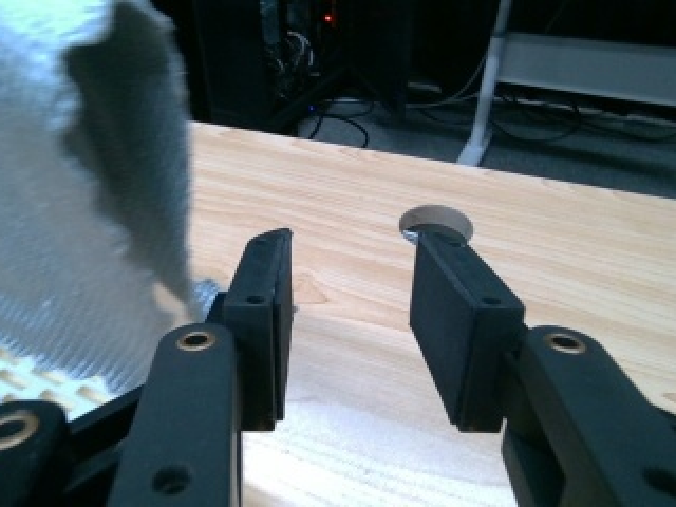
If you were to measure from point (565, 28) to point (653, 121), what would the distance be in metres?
0.47

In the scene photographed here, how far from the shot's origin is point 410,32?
1337 millimetres

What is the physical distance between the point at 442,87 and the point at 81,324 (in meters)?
1.92

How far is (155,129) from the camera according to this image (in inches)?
3.53

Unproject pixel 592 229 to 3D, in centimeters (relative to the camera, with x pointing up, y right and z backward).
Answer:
(1.6, 16.9, -31.3)

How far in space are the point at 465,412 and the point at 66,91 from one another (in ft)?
0.28

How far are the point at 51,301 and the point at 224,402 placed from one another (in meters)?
0.10

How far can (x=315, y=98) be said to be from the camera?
1.76 metres

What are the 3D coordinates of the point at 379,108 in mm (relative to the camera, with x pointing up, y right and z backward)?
(578, 163, -1842)

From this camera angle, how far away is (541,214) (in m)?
0.33

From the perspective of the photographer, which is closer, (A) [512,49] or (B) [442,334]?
(B) [442,334]

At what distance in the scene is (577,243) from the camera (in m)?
0.30

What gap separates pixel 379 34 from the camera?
1.53 meters

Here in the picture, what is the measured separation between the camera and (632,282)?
0.28m

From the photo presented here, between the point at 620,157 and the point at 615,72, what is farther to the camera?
the point at 620,157

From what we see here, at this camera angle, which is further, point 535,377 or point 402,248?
point 402,248

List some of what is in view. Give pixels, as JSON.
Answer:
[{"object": "cloth", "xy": [7, 159]}]

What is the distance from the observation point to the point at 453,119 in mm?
1761
